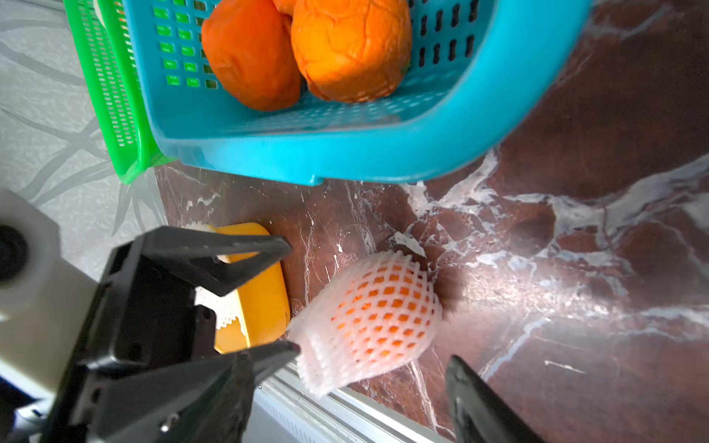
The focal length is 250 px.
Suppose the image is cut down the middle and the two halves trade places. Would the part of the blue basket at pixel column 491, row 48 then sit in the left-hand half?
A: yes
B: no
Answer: A
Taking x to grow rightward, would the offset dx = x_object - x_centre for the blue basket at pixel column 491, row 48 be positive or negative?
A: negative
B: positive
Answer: B
